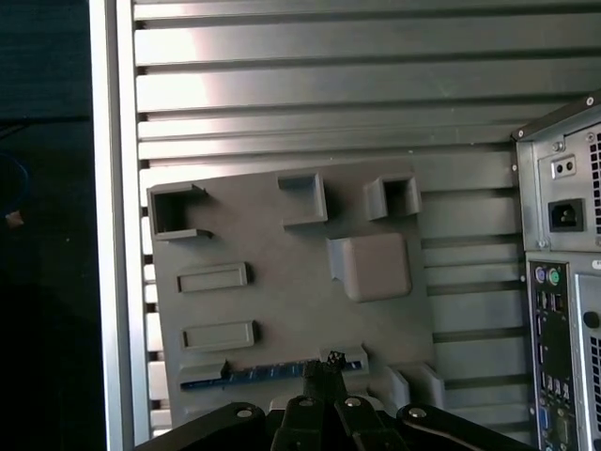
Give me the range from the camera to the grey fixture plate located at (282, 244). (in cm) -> 30.2 cm.
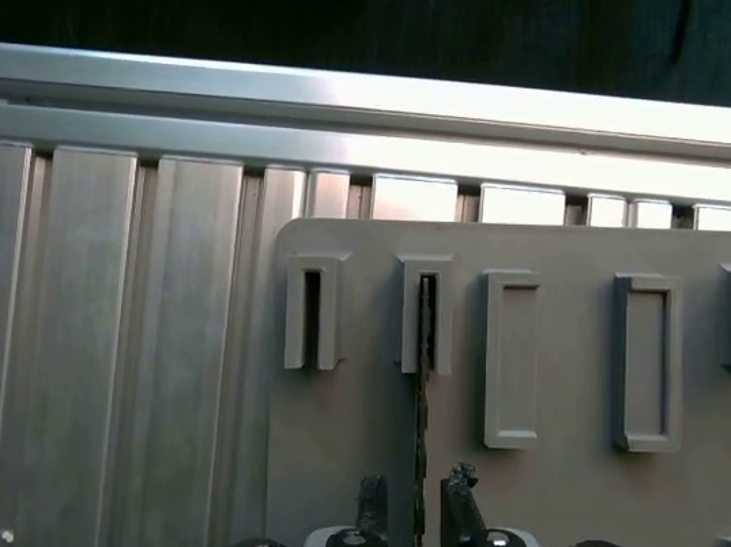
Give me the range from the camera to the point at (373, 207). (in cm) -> 19.5 cm.
